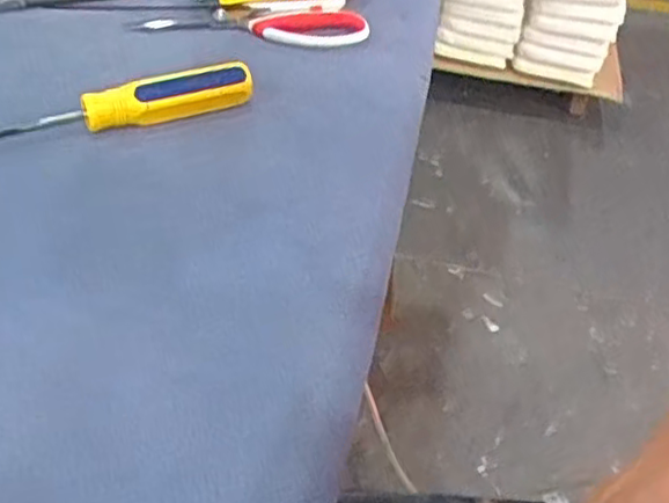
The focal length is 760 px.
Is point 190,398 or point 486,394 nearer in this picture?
point 190,398

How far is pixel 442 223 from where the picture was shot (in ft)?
5.175

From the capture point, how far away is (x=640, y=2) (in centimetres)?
218.4

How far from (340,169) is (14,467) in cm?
26.3

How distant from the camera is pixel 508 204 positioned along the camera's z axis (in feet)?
5.665

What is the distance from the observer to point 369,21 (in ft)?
2.008

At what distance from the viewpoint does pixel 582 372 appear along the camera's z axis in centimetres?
135.8

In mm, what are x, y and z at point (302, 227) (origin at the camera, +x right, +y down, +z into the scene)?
(-18, -14, 433)

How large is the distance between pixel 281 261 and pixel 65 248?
0.116 meters

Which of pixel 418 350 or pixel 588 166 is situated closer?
pixel 418 350

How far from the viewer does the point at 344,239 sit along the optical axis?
436mm

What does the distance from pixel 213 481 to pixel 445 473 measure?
0.926m

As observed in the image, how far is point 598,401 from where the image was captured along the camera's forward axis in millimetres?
1311

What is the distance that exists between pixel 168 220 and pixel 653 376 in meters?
1.170

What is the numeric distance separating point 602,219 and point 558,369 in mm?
545

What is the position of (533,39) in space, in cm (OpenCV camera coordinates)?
(48.2, -51.4, 184.8)

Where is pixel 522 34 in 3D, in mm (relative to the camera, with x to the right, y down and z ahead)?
(454, -525, 1836)

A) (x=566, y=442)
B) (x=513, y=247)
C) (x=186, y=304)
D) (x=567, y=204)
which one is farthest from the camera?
(x=567, y=204)

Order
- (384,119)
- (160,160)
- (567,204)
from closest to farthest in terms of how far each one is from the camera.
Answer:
(160,160), (384,119), (567,204)

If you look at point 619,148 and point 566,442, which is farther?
point 619,148

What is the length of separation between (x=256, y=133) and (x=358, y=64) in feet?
0.404

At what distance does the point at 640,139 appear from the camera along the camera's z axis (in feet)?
6.578

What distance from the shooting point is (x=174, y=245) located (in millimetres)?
408
